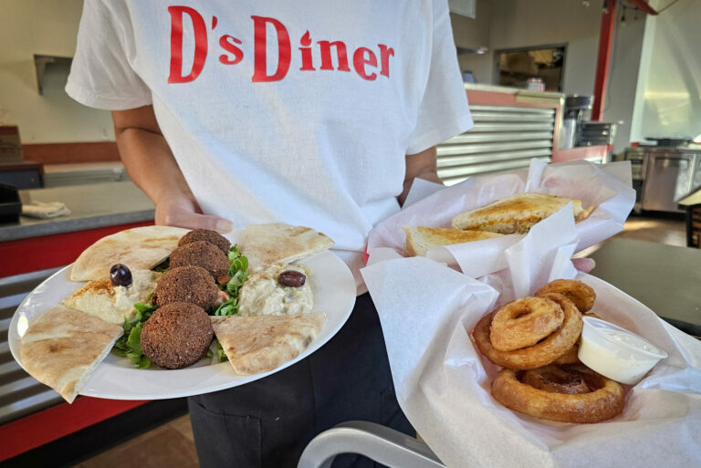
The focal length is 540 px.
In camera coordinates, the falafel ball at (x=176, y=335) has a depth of 0.41m.
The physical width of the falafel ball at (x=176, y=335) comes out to 0.06m.
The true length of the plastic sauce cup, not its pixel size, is 0.06m.
